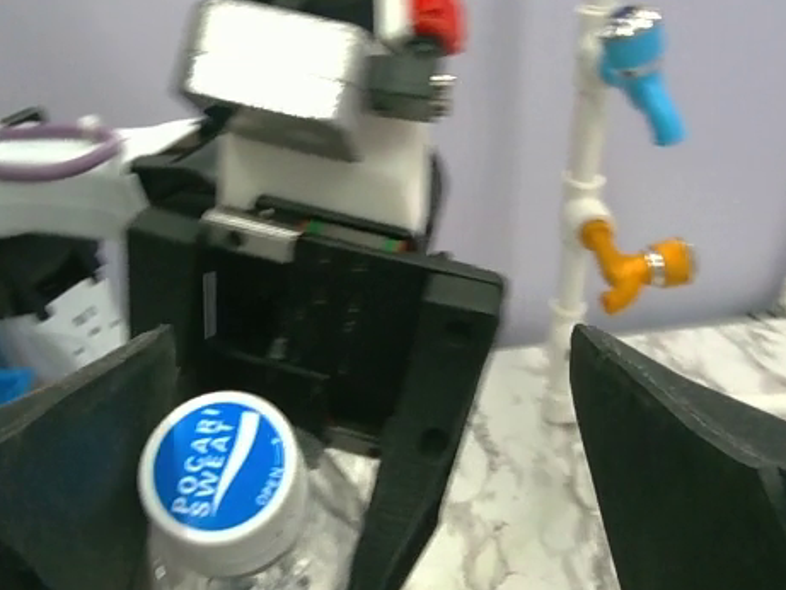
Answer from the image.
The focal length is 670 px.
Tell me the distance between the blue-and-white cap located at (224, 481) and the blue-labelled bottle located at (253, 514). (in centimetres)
~0.8 centimetres

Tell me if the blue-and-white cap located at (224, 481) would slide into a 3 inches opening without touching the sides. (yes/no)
yes

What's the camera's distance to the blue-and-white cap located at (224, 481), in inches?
~4.8 inches

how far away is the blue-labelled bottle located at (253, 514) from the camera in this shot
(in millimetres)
~120 millimetres

